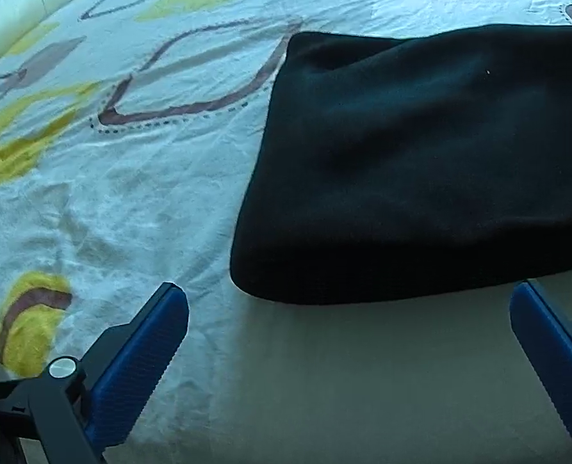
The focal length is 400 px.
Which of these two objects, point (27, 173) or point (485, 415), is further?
point (27, 173)

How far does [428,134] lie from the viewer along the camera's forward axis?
20.4 centimetres

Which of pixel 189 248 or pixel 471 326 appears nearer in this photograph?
pixel 471 326

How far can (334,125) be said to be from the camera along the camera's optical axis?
0.223 m

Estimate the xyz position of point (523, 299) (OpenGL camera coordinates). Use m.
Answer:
(0.064, -0.021, -0.093)

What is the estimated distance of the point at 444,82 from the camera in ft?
0.744

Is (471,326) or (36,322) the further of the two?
(36,322)

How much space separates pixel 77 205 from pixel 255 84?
0.655 feet

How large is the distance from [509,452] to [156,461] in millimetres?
169

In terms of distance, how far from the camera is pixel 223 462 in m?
0.168

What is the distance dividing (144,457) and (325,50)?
308 millimetres

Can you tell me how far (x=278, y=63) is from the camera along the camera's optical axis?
37.9cm

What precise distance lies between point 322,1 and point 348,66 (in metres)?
0.285

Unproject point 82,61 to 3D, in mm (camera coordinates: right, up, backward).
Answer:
(-356, 267, -558)

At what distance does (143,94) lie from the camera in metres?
0.410

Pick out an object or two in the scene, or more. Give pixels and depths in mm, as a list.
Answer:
- bed sheet [157,207]: 281 mm

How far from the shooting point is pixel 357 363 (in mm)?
184

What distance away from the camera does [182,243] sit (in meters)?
0.255
